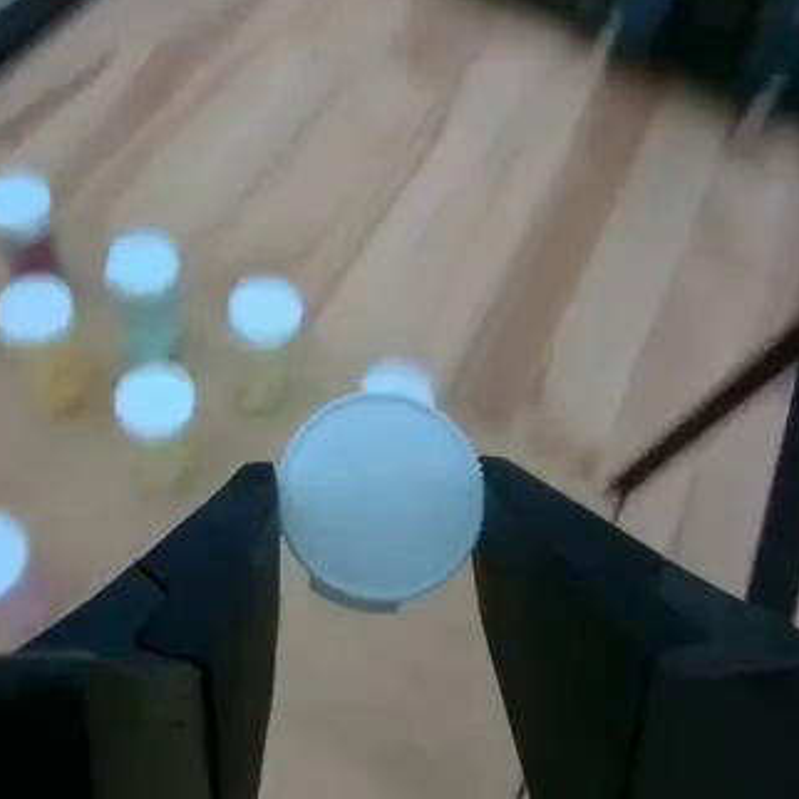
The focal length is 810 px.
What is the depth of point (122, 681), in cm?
4.2
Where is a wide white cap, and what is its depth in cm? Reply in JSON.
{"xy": [378, 472], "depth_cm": 10.2}
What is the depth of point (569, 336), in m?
0.423
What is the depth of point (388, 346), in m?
0.410
